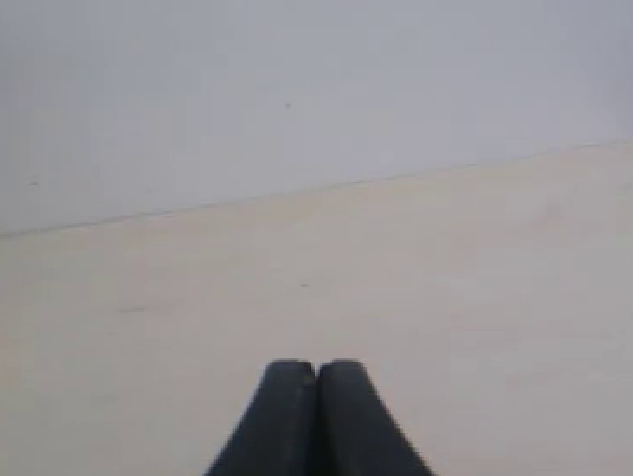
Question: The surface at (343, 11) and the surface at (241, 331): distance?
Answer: My estimate is 0.260 m.

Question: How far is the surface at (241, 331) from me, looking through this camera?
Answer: Looks like 0.557 m.

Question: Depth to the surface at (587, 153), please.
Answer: The surface at (587, 153) sits about 0.745 m away.

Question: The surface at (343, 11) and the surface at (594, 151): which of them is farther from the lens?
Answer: Probably the surface at (594, 151).

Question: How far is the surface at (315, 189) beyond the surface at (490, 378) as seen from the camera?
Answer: 0.227 m behind.

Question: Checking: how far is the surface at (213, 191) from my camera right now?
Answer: About 0.709 m.

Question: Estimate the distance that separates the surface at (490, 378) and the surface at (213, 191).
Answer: About 0.306 m apart.

